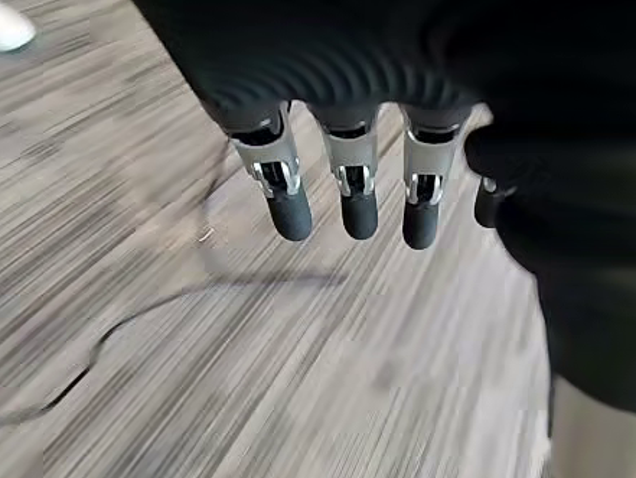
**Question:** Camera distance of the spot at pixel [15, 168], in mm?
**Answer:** ~820mm

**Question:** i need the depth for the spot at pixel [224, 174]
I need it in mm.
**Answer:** ~881mm

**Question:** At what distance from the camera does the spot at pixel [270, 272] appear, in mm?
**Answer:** ~754mm

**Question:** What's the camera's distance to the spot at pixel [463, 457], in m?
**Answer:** ~0.590m

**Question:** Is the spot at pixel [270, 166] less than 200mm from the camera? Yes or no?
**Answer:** Yes

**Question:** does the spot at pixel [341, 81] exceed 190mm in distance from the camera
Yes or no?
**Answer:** No

